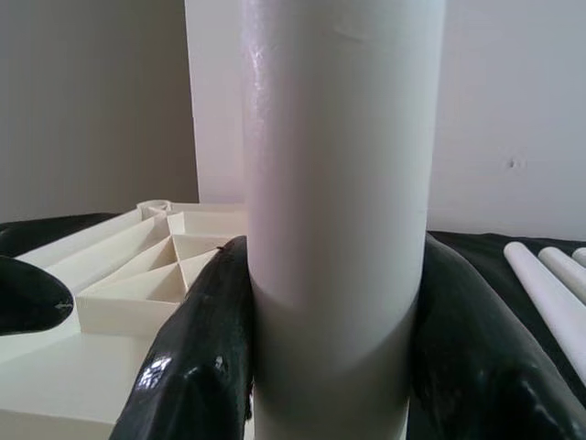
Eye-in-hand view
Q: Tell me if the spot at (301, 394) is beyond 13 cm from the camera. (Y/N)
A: N
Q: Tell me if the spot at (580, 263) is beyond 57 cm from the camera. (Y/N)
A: N
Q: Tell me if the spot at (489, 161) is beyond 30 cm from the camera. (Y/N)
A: Y
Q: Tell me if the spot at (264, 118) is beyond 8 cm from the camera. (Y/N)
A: N
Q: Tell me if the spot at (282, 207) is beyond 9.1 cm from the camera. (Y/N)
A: N
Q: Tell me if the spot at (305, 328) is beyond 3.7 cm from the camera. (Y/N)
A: Y
